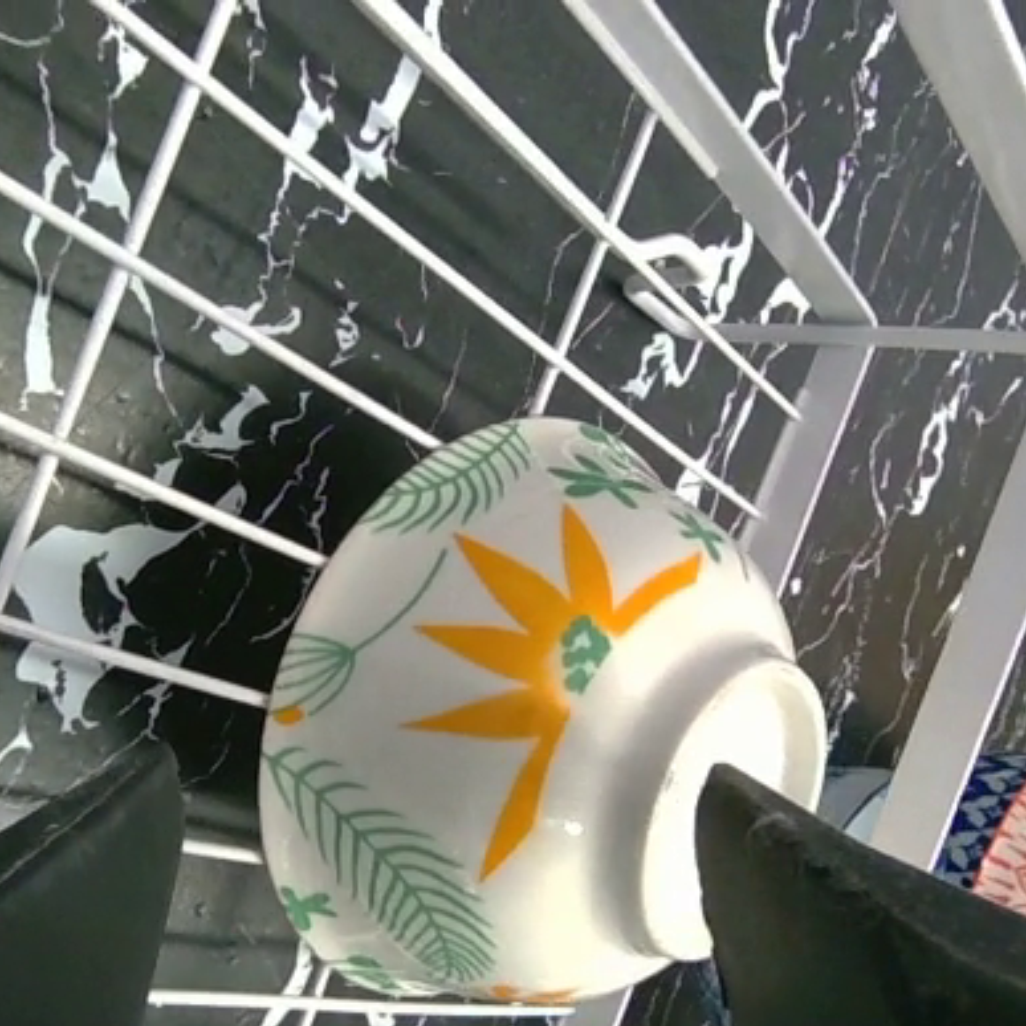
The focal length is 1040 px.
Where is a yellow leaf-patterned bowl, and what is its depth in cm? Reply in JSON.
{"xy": [531, 650], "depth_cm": 15.9}
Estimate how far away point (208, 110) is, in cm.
18.6
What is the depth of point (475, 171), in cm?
22.9
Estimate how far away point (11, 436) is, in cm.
17.8
